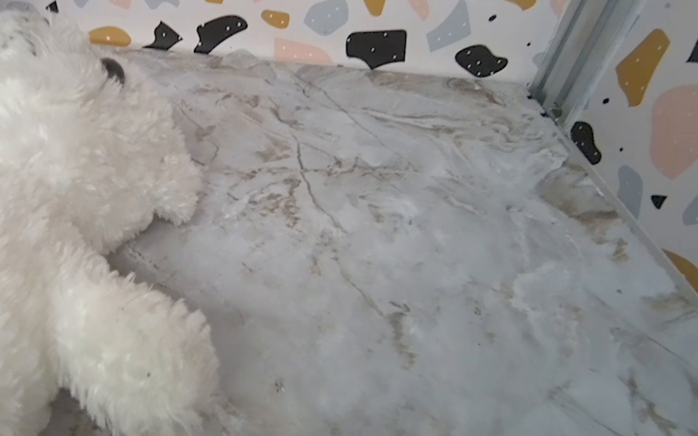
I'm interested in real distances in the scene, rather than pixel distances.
<question>What is the Euclidean distance between the point at (101,237) and the point at (500,28)?</question>
<answer>418 millimetres</answer>
<question>What is the Euclidean distance between the point at (463,309) and the point at (471,317)?</question>
<answer>5 millimetres</answer>
<question>What is the Euclidean distance between the point at (420,231) and the point at (380,88)?</question>
<answer>164 millimetres</answer>
